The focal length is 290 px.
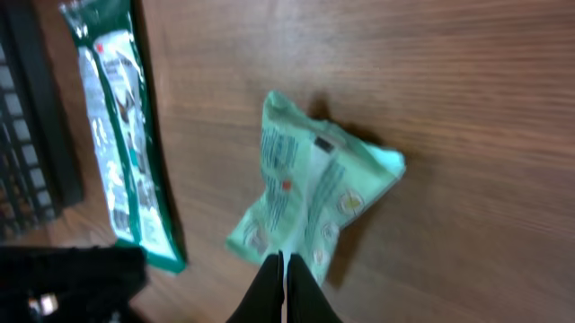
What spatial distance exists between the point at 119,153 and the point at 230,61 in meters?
0.204

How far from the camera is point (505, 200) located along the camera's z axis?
5.15 inches

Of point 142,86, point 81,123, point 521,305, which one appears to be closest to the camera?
point 521,305

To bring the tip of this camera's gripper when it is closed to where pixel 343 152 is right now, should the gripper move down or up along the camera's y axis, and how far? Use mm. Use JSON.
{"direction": "up", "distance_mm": 39}

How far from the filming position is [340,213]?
15.5 cm

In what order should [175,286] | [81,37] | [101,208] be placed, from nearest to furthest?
[81,37], [175,286], [101,208]

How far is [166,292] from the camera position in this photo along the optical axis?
1.268 feet

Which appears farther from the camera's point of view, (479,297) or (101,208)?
(101,208)

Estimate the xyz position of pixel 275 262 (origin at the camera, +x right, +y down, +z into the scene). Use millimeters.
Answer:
(-3, 29, 84)

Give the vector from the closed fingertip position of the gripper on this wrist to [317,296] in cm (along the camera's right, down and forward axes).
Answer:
(0.8, -0.4, -3.0)

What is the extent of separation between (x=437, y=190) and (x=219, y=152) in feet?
0.537

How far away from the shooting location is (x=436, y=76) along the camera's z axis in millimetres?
134

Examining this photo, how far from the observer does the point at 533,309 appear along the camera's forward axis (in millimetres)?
136

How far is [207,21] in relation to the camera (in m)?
0.212

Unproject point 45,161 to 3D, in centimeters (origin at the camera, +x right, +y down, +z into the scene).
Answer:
(-36.0, 0.2, 43.4)

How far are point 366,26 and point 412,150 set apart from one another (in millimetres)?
68

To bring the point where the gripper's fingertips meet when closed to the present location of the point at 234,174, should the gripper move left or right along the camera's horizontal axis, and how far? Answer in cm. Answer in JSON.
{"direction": "left", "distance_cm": 4.1}

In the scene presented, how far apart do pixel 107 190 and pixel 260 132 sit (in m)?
0.263

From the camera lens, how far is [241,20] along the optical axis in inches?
7.60

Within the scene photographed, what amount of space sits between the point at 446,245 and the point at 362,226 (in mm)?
47

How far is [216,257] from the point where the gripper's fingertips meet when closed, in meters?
0.215

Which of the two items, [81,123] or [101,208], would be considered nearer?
[81,123]

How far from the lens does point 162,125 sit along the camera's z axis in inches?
11.13

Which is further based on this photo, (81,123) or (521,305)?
(81,123)

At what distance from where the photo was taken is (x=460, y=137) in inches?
5.32

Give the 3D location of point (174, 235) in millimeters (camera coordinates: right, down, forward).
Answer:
(-124, 85, 329)

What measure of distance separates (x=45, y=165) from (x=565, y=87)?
22.45 inches
